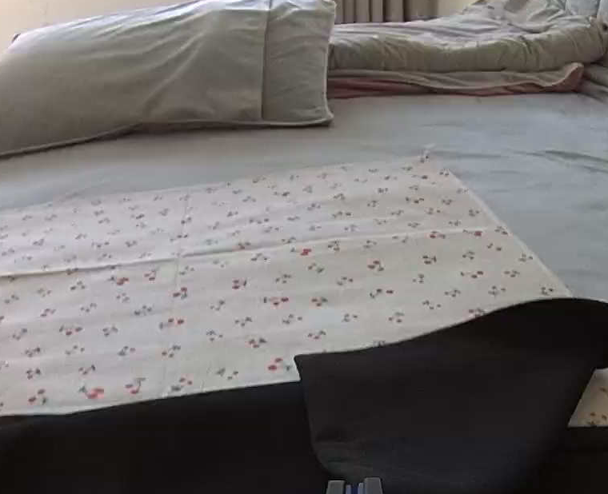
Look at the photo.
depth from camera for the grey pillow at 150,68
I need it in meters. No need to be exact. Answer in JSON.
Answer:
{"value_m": 0.88}
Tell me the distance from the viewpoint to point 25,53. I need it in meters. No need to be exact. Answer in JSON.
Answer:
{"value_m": 0.95}
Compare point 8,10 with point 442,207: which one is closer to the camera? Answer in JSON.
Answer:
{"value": "point 442,207"}
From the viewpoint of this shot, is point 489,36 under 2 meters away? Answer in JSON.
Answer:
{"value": true}
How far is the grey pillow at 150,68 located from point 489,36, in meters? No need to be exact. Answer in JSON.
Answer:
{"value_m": 0.73}
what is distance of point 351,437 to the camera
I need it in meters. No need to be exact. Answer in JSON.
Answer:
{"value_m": 0.24}
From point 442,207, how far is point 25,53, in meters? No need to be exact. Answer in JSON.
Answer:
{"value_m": 0.80}
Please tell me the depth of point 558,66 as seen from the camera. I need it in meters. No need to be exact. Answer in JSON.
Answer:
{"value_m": 1.08}
